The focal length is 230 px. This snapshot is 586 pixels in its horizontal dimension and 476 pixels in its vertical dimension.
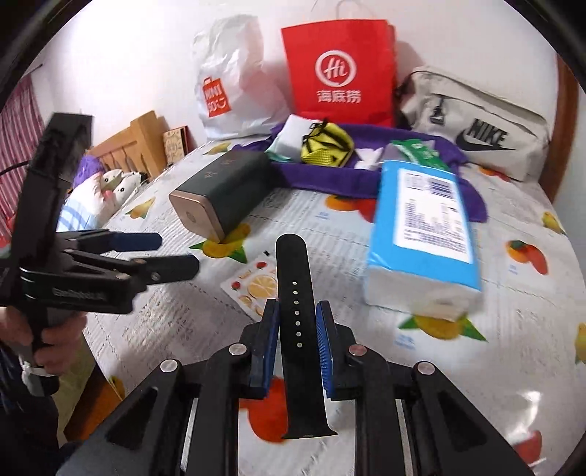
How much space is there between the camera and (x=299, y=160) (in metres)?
0.333

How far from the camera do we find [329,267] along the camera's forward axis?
216mm

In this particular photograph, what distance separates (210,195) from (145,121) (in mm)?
888

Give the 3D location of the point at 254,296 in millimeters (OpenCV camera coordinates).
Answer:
(-40, 43, 202)

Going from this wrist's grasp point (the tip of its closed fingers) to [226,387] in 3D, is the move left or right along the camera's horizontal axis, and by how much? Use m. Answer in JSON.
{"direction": "left", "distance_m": 0.023}

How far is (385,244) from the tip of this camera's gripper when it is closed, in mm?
76

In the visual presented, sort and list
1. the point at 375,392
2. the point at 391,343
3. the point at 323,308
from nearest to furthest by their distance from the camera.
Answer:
1. the point at 375,392
2. the point at 323,308
3. the point at 391,343

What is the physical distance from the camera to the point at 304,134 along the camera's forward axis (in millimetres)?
328

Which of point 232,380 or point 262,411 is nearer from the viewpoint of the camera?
point 232,380

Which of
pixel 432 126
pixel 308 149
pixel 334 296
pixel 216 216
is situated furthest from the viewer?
pixel 432 126

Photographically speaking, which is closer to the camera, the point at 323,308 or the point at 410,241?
the point at 323,308

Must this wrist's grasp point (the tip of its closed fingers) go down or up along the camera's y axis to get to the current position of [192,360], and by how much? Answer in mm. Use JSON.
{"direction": "down", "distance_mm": 60}

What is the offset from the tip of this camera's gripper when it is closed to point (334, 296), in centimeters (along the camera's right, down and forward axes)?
(3.0, 0.4, 6.3)

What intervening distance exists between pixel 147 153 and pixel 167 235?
839 mm

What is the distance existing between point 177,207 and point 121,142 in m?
1.162

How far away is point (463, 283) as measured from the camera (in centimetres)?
12.1

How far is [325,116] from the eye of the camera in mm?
443

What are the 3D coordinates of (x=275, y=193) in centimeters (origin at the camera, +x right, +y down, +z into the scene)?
(-3.2, -8.0, 31.5)

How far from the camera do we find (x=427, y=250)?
140mm

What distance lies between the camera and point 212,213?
0.750ft

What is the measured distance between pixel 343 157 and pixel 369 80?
0.204 meters

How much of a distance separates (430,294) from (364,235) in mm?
111

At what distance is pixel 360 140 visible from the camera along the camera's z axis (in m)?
0.400

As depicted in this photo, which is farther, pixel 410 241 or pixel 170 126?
pixel 170 126

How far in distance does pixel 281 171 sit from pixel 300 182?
1.25 inches

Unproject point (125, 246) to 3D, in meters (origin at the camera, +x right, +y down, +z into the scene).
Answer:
(-0.169, -0.003, 0.173)

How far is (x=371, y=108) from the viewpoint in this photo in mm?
382
